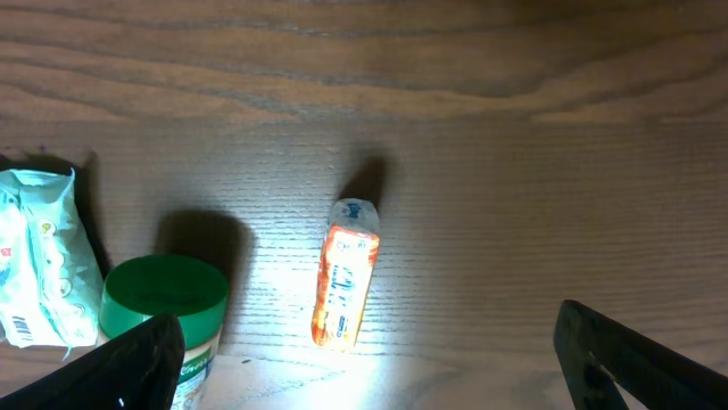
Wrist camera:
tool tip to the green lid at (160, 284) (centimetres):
16
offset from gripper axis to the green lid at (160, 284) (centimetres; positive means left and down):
[11, 6]
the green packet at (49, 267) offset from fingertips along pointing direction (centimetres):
11
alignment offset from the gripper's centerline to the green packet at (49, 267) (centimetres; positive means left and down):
[19, 5]
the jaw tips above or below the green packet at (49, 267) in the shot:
below
